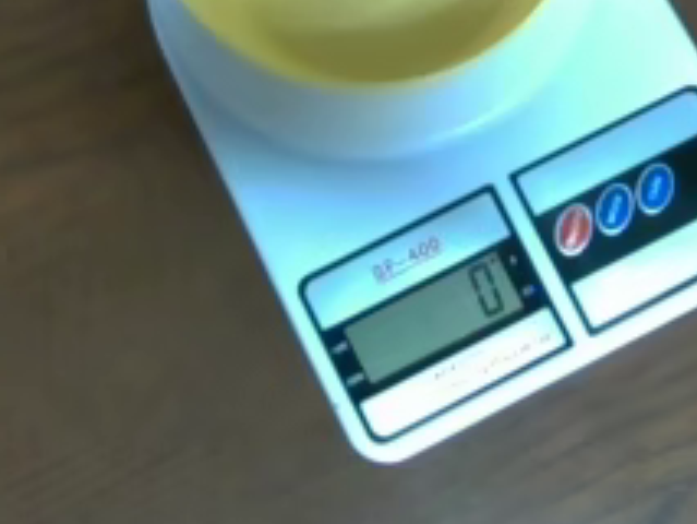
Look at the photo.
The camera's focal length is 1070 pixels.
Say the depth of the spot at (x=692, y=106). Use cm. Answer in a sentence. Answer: Relative to the camera, the spot at (x=692, y=106) sits at a depth of 32.4 centimeters.
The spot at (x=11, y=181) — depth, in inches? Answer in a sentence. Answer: The spot at (x=11, y=181) lies at roughly 14.3 inches from the camera.
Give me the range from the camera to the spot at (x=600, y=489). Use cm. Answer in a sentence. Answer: The distance from the camera to the spot at (x=600, y=489) is 32.9 centimeters.
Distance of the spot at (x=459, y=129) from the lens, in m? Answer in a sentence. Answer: The spot at (x=459, y=129) appears at a camera distance of 0.309 meters.
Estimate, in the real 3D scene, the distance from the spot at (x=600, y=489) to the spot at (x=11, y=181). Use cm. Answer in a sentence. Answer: Between the spot at (x=600, y=489) and the spot at (x=11, y=181), the distance is 21.6 centimeters.
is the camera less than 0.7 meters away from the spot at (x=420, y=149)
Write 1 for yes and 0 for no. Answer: 1
